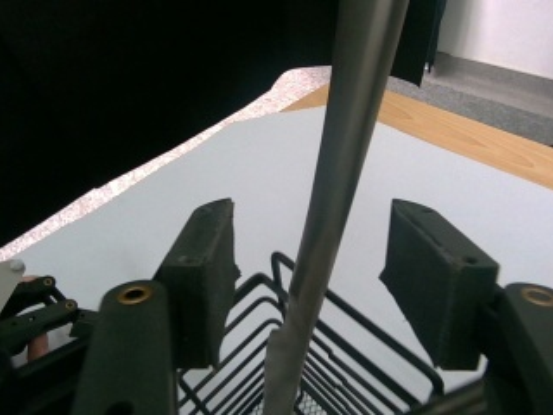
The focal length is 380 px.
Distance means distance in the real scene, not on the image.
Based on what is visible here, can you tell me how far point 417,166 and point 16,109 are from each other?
0.994 m

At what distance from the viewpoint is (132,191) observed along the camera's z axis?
407mm

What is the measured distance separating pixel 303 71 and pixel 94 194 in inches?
41.62

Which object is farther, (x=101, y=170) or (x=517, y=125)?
(x=517, y=125)

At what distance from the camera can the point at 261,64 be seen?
137.2cm

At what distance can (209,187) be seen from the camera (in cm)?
39.3

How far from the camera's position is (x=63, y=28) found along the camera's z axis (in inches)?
36.34

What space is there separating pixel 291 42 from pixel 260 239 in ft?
4.186

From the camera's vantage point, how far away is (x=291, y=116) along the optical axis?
46.6cm

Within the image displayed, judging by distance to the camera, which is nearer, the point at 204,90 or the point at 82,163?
the point at 82,163

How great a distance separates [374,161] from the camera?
1.262 feet

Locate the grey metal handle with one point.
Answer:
(349,130)

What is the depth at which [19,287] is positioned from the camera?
9.47 inches

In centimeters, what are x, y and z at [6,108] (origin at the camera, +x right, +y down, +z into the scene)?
(-66.6, -24.5, 92.2)

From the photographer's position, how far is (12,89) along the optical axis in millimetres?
912

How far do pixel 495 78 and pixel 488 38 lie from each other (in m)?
0.170

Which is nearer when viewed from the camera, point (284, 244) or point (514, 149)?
point (284, 244)

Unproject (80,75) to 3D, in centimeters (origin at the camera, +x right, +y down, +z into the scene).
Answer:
(-52.1, -35.2, 99.7)
